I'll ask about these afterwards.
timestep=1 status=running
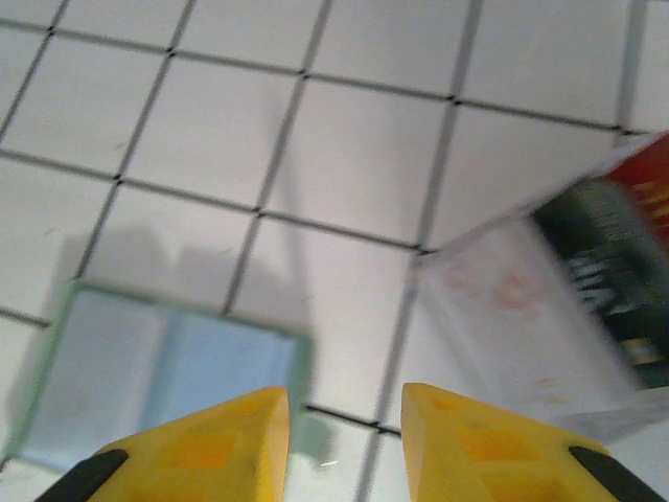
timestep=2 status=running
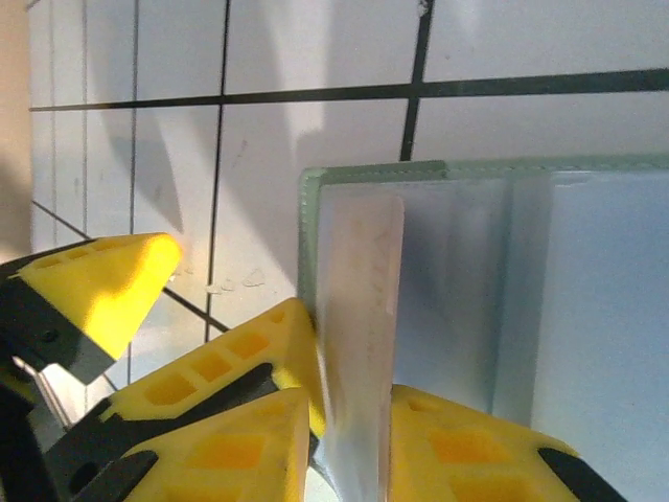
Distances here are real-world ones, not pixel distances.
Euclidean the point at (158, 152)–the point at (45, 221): 294 millimetres
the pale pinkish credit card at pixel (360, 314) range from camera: 104 millimetres
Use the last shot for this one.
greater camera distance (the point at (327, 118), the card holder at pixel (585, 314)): The point at (327, 118)
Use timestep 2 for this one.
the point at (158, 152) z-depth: 226 millimetres
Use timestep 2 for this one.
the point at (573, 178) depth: 85 millimetres
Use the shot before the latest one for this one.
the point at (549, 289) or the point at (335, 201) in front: The point at (549, 289)
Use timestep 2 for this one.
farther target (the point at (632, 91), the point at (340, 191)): The point at (340, 191)
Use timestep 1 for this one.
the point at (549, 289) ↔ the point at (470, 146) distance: 111 millimetres
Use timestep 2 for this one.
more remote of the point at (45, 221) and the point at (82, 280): The point at (45, 221)
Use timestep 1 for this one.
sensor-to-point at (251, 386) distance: 230 millimetres
